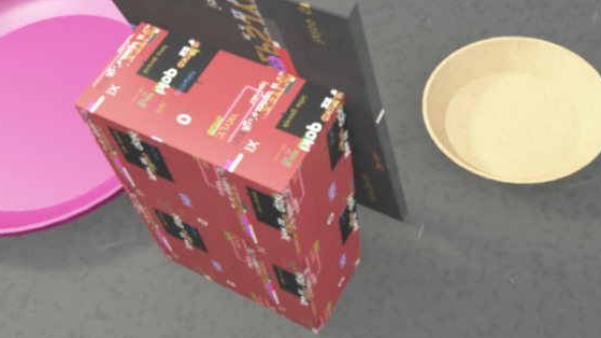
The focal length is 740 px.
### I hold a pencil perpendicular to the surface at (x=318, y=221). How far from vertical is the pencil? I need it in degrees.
90°

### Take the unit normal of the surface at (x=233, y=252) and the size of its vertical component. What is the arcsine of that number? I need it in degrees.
0°

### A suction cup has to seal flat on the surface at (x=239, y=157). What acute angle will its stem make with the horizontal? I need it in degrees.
90°

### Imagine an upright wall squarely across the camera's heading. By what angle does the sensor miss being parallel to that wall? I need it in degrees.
57°

